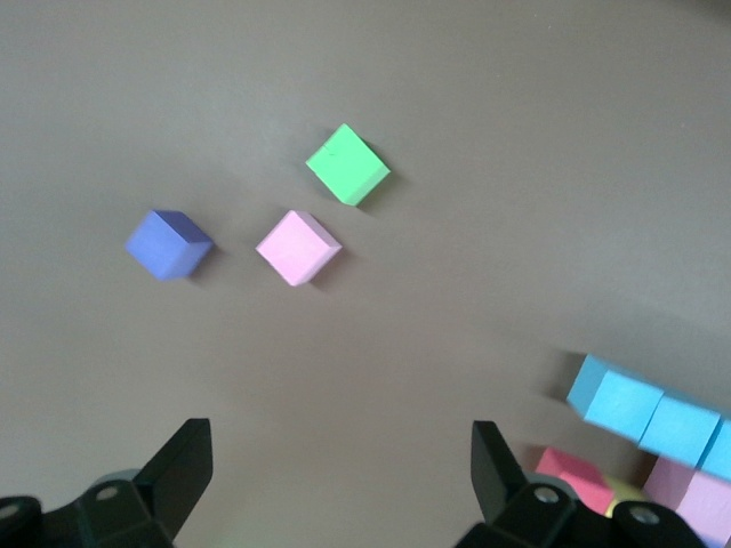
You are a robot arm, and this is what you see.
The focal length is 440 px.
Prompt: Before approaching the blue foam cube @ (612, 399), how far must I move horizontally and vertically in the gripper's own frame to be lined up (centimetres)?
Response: The sideways and vertical offset from the gripper's axis to the blue foam cube @ (612, 399) is 26.5 centimetres to the right and 8.9 centimetres down.

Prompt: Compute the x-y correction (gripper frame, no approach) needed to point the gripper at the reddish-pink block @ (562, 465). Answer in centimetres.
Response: Shift 22.8 centimetres to the right and 17.7 centimetres down.

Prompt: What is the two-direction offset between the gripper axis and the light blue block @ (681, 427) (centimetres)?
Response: The sideways and vertical offset from the gripper's axis to the light blue block @ (681, 427) is 32.7 centimetres to the right and 11.4 centimetres down.

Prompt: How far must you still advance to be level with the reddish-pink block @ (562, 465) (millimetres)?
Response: Approximately 319 millimetres.

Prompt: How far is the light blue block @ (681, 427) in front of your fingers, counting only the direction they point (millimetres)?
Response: About 274 millimetres, forward only.

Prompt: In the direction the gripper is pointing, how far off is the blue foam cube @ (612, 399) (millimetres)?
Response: The blue foam cube @ (612, 399): 289 millimetres.

